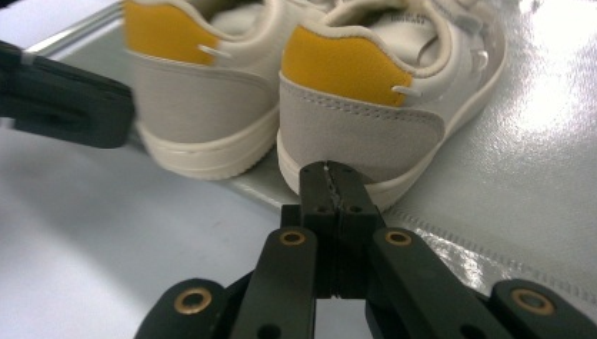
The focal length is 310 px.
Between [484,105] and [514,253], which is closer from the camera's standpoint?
[514,253]

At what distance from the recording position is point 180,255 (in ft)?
0.433

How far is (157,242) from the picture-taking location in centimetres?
13.7

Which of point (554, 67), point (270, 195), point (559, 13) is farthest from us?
point (559, 13)

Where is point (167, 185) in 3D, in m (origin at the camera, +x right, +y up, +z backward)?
(-0.066, -0.008, -0.156)

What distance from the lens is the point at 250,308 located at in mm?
51

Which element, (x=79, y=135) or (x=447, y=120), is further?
(x=79, y=135)

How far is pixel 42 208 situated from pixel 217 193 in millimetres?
92

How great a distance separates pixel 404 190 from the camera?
0.402 ft

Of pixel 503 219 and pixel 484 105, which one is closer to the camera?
pixel 503 219

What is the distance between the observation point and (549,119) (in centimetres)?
15.2

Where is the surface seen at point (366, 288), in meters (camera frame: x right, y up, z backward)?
(0.017, -0.029, -0.077)

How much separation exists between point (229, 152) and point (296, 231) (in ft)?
0.241

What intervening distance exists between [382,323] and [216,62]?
96 mm

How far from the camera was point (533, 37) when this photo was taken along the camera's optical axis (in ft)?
0.637

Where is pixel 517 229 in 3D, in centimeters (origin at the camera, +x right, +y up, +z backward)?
(8.6, -2.3, -12.0)

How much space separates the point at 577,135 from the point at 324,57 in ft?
0.460

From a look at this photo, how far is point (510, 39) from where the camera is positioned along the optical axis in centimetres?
19.6

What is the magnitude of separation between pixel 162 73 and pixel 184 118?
1.9 cm

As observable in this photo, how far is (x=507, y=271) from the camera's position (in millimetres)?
111

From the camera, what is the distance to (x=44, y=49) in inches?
10.39

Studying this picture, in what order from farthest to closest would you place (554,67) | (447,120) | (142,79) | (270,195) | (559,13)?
(559,13), (554,67), (270,195), (142,79), (447,120)

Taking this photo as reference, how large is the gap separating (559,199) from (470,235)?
42 millimetres
